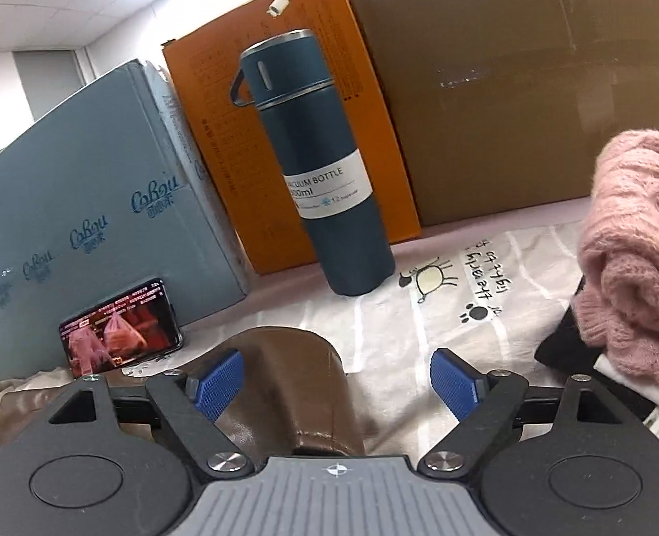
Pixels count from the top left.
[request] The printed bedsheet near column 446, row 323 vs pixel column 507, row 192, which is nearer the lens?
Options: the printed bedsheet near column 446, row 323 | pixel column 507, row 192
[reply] the printed bedsheet near column 446, row 323
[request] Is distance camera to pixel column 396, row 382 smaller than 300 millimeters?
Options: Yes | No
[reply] Yes
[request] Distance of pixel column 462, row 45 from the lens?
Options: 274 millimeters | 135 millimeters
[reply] 274 millimeters
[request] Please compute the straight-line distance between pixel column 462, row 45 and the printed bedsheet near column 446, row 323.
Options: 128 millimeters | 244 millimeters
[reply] 244 millimeters
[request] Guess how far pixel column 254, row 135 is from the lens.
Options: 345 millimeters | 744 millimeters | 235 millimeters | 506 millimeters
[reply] 345 millimeters
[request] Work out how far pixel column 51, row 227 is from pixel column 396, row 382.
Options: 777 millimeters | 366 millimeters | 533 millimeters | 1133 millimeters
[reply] 366 millimeters
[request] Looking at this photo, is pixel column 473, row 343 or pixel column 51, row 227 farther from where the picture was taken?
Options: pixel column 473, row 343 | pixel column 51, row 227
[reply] pixel column 51, row 227
